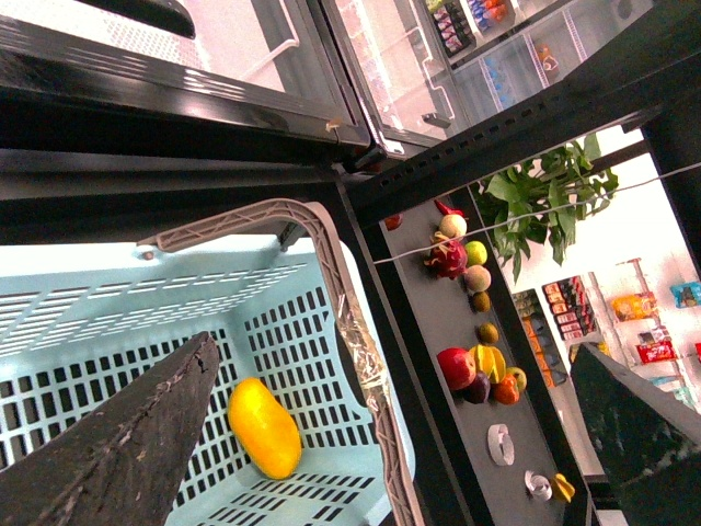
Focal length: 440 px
At which pixel can you see a mango, and how far away, in centimeters?
Answer: (263, 426), 51.5 centimeters
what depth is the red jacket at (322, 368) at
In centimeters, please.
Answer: This photo doesn't show any red jacket.
distance from the basket floor at (286, 329) to pixel (475, 357) in centimeters?
Answer: The estimated distance from pixel (475, 357) to the basket floor at (286, 329) is 79.4 centimeters.
I'd like the distance from the camera to pixel (484, 322). In centimeters, please.
Answer: Along the camera's viewing axis, pixel (484, 322) is 143.3 centimeters out.
